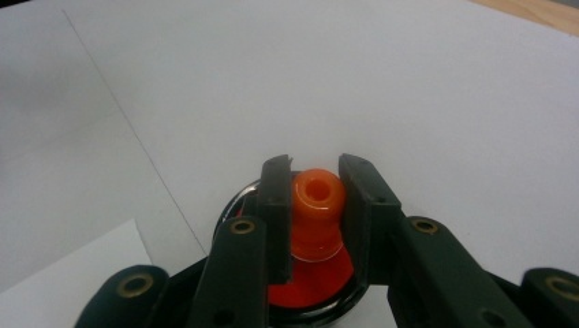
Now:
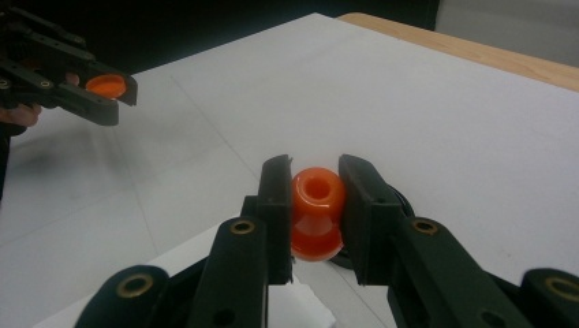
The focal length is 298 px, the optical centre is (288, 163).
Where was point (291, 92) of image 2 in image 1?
[223, 36]
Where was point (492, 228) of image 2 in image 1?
[488, 254]
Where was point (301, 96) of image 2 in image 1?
[236, 43]
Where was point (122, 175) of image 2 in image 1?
out of view
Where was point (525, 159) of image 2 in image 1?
[531, 140]
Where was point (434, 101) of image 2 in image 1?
[413, 54]
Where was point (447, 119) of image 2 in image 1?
[429, 80]
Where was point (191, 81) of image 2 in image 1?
[90, 18]
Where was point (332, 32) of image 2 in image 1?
out of view
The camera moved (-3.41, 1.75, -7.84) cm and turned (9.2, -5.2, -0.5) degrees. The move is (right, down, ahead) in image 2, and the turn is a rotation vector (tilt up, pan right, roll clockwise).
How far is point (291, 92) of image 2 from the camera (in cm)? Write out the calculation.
In image 1: (223, 36)
Lens distortion: small
Corrected for the turn = (223, 36) rotated by (-9.2, 5.2, 0.5) degrees = (254, 90)
Shift in x = 254 - 291 = -37 px
Pixels from centre = 254 - 288 = -34 px
Depth = (focal length × move right - pixels from centre × move ahead) / shift = (298 × (-3.41) - (-34) × (-7.84)) / (-37) = (-1016.18 - 266.56) / (-37) = -1282.74 / (-37) = 34.7 cm
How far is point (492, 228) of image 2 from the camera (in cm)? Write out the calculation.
In image 1: (488, 254)
Lens distortion: small
Corrected for the turn = (488, 254) rotated by (-9.2, 5.2, 0.5) degrees = (545, 321)
Shift in y = 321 - 228 = 93 px
Pixels from centre = 321 - 163 = 158 px
Depth = (focal length × move down - pixels from centre × move ahead) / shift = (298 × 1.75 - 158 × (-7.84)) / 93 = (521.5 - (-1238.72)) / 93 = 1760.22 / 93 = 18.9 cm
